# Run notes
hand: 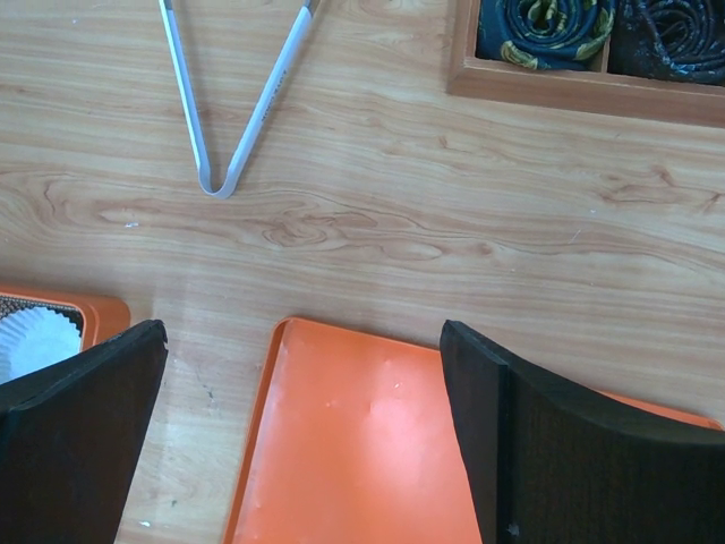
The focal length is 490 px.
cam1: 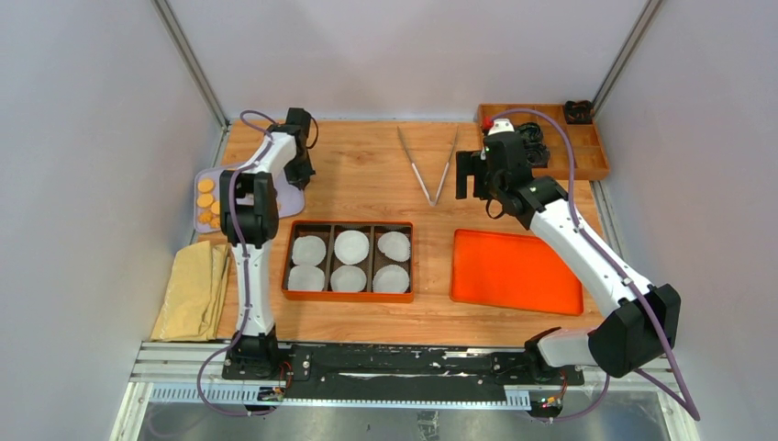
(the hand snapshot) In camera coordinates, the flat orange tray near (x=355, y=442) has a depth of 13.8 in.
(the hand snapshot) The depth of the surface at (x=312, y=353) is 13.8 in.
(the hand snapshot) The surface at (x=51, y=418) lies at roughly 3.3 in from the camera.
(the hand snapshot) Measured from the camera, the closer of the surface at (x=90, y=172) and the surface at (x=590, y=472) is the surface at (x=590, y=472).
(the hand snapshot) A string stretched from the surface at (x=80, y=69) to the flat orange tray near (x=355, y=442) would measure 13.6 in.
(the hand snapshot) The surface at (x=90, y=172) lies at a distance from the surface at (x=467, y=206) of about 11.1 in.
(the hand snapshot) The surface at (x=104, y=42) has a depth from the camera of 13.8 in.
